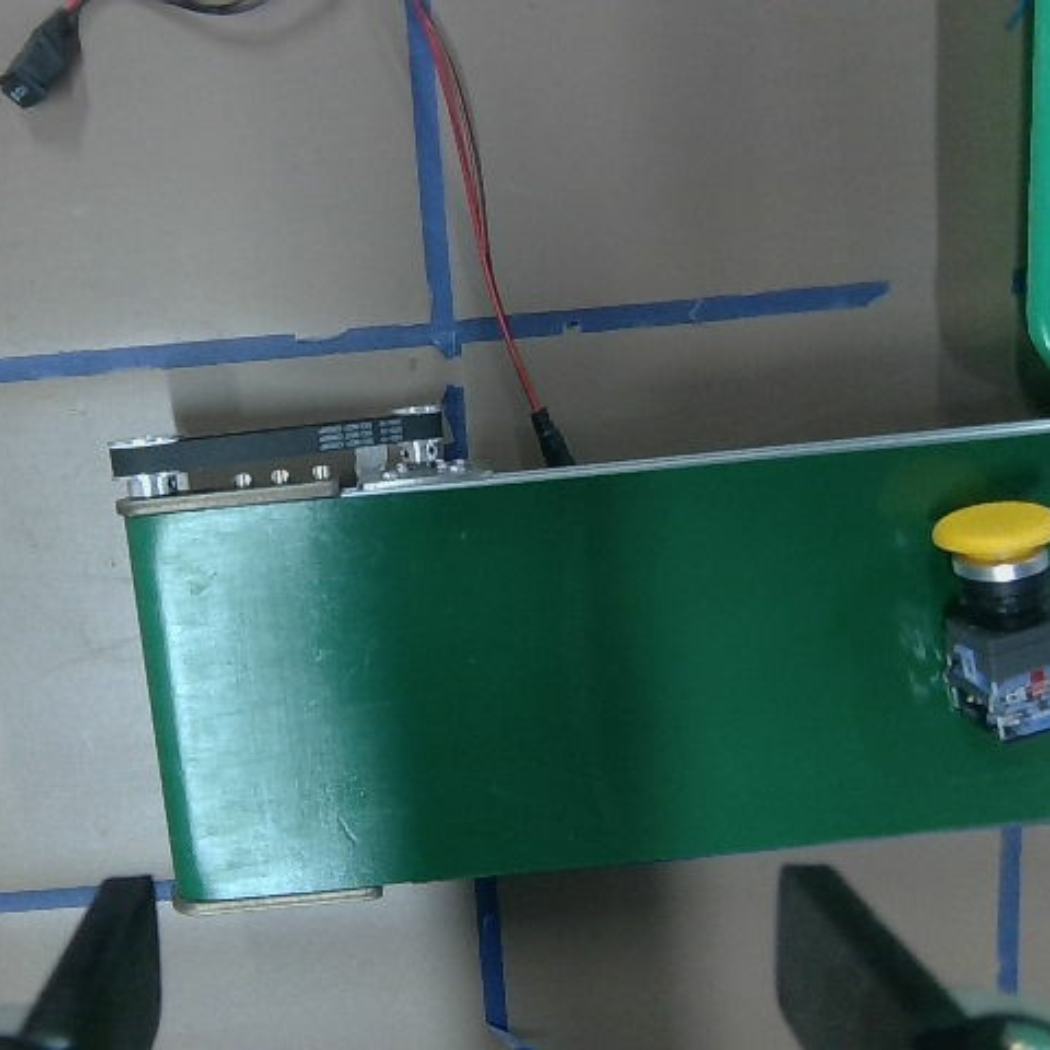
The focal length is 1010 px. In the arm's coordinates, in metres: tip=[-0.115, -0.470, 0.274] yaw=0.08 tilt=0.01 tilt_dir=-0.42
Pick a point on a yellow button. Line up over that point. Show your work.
Yellow button: pixel (989, 530)
Going straight down, the gripper lands at: (411, 619)
Offset right in the picture ≈ 0.200 m
Offset up in the picture ≈ 0.029 m
Picture right, in the arm's axes = (cos(yaw), sin(yaw)) = (cos(0.08), sin(0.08)) = (0.997, 0.080)
Picture up, in the arm's axes = (-sin(yaw), cos(yaw)) = (-0.080, 0.997)
Move = offset right × picture right + offset up × picture up = 0.200 × (0.997, 0.080) + 0.029 × (-0.080, 0.997) = (0.197, 0.045) m
New position = tip + move = (-0.115, -0.470) + (0.197, 0.045) = (0.082, -0.425) m
Length of the move = √(0.197² + 0.045²) = 0.202 m
Lined up before the move (within 0.02 m)? 0.202 ≥ 0.02, so no
